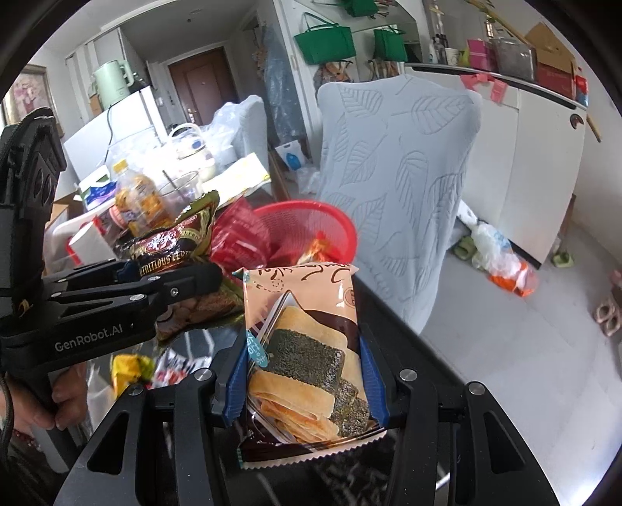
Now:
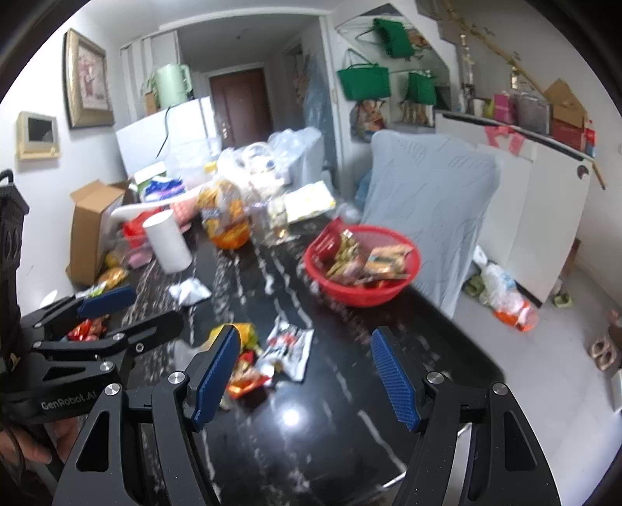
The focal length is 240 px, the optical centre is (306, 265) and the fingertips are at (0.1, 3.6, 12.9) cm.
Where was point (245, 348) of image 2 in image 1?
[144, 381]
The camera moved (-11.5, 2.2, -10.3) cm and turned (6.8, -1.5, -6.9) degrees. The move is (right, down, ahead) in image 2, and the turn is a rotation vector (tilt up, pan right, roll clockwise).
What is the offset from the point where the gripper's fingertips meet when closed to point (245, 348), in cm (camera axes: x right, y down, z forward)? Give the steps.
Same point in image 1: (144, 381)
Lens distortion: too large to triangulate
Depth by eye ~ 29.8 cm
Right of the camera ~ -8.0 cm
Down from the camera ~ 10.9 cm
Offset = (right, down, depth) - fingertips = (-8.0, 10.9, 29.8) - (0.1, 3.6, 12.9) = (-8.1, 7.3, 16.9) cm
Would closing now pinch that exact spot? no
